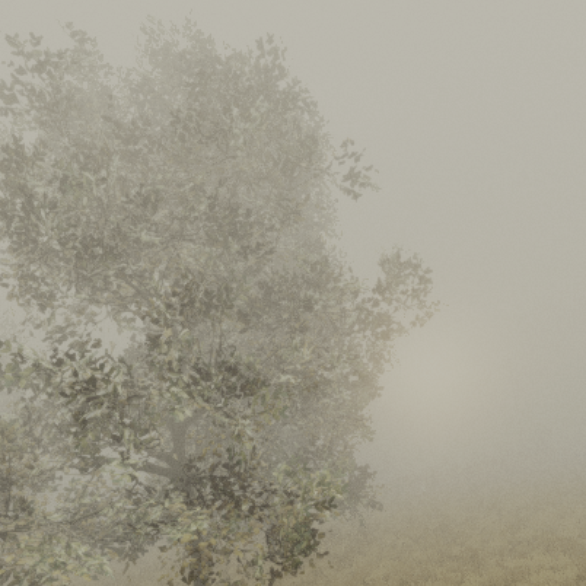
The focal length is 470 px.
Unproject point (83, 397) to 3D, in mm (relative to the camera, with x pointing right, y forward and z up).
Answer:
(-3096, 7261, -1608)

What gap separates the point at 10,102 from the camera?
10197mm

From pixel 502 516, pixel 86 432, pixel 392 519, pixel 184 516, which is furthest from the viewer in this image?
pixel 392 519

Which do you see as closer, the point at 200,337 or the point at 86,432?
the point at 86,432

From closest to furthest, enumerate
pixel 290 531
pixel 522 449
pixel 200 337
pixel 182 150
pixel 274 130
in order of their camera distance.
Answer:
pixel 290 531 < pixel 182 150 < pixel 274 130 < pixel 200 337 < pixel 522 449

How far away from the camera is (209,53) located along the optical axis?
48.3 ft

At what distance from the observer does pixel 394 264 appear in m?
14.3

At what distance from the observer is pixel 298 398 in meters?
14.0

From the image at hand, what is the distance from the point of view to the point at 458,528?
17588 millimetres

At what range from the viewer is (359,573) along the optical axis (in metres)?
11.7

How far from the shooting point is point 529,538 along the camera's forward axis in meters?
13.1

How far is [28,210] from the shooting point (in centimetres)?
881

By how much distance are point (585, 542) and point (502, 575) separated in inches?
142

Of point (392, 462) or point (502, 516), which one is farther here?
point (392, 462)

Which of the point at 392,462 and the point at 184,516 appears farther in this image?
the point at 392,462

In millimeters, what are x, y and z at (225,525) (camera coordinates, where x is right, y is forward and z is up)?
(-1292, 9033, -4623)

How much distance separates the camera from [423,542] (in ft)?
49.0

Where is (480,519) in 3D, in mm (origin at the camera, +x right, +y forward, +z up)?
(8056, 18471, -9705)

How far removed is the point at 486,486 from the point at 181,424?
27.3 meters

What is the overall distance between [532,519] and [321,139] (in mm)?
14474
